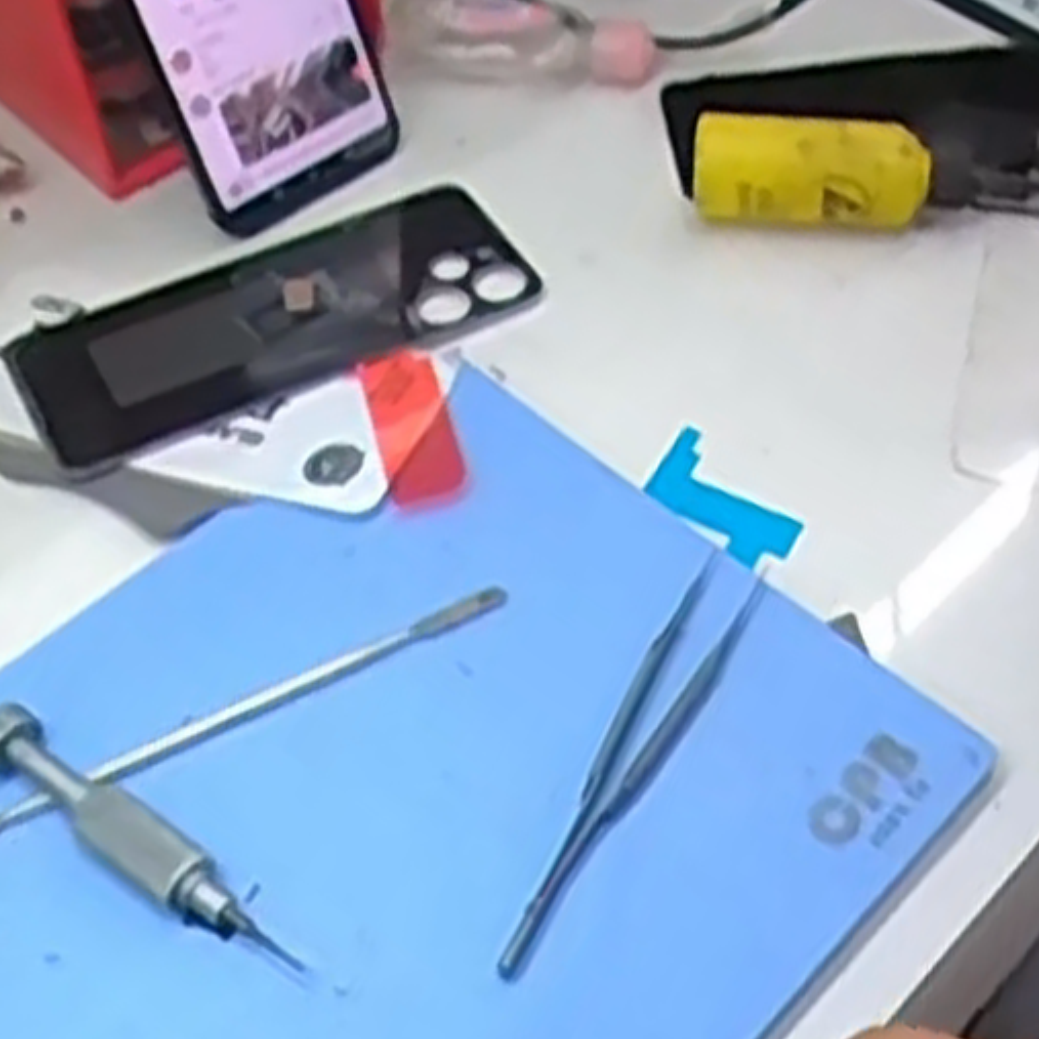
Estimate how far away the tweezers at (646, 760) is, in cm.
43.1
